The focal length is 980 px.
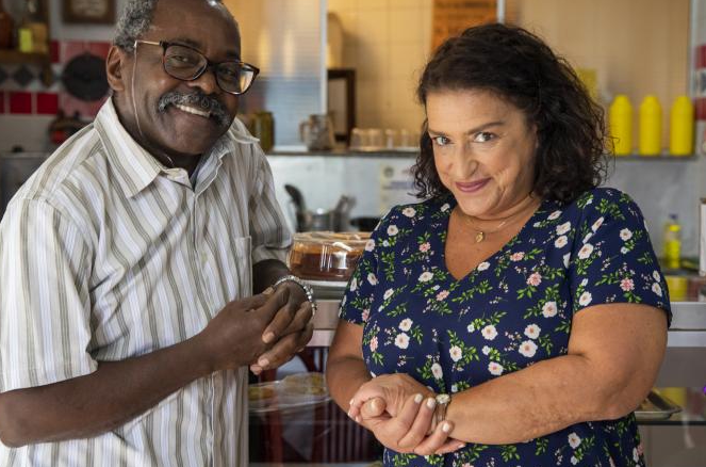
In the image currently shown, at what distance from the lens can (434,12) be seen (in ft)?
19.6

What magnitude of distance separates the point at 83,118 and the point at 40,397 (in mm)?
4201

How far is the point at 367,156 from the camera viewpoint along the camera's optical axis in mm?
5456

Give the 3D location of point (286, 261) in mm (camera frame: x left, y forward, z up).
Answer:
(148, 2210, -63)

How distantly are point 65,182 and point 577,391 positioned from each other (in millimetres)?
872

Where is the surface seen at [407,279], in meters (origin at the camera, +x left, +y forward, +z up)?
(-0.10, 1.76, -0.08)

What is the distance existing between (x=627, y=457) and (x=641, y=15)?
4323mm

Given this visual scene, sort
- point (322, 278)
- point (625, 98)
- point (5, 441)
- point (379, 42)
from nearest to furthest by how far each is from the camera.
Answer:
point (5, 441) < point (322, 278) < point (625, 98) < point (379, 42)

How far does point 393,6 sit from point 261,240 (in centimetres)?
428

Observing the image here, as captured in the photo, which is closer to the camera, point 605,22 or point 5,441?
point 5,441

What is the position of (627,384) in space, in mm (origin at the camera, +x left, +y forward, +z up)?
(-429, 1531, -235)

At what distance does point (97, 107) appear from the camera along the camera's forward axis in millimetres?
5498

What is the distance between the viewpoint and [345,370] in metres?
1.80

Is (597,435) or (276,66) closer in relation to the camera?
(597,435)

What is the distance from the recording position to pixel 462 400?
157 centimetres

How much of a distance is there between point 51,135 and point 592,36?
10.0 ft

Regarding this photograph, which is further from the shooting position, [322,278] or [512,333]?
[322,278]

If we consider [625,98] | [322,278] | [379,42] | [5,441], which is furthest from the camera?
[379,42]

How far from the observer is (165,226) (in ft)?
5.54

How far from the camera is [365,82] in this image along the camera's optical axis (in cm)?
609

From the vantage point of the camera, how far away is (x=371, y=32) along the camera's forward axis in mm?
6186

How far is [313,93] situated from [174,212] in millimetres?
3902

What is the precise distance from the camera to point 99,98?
5.49 metres
